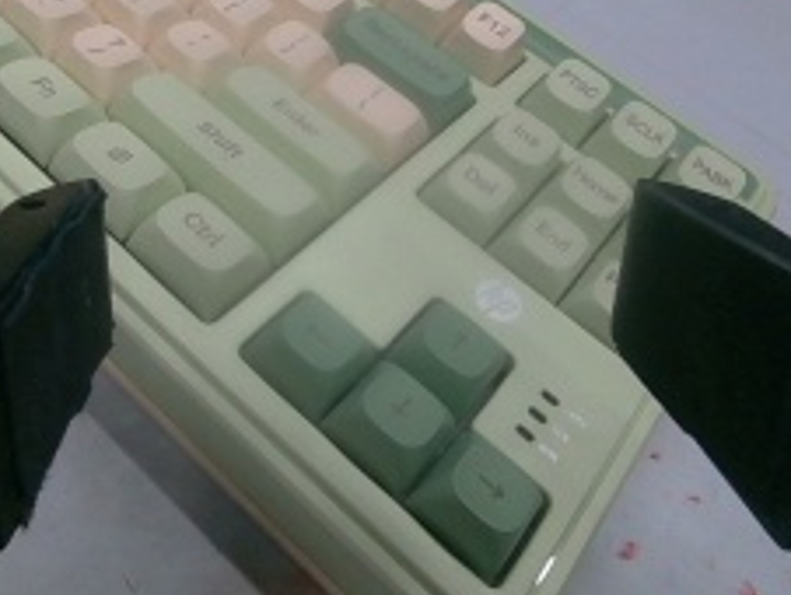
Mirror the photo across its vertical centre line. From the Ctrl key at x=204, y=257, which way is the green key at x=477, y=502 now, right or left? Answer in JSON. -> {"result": "left"}
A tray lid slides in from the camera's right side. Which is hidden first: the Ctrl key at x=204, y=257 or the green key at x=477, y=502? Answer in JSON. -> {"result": "the green key"}
